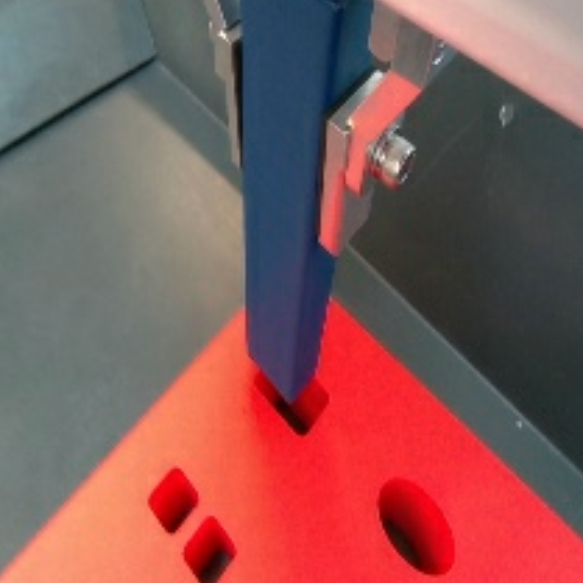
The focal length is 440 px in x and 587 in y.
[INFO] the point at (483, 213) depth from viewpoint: 0.264 m
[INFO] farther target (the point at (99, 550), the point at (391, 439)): The point at (391, 439)
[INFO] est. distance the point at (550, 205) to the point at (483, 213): 0.035 m
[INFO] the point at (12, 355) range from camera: 0.282 m
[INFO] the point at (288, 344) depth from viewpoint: 0.182 m
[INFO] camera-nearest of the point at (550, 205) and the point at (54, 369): The point at (550, 205)
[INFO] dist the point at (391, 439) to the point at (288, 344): 0.074 m
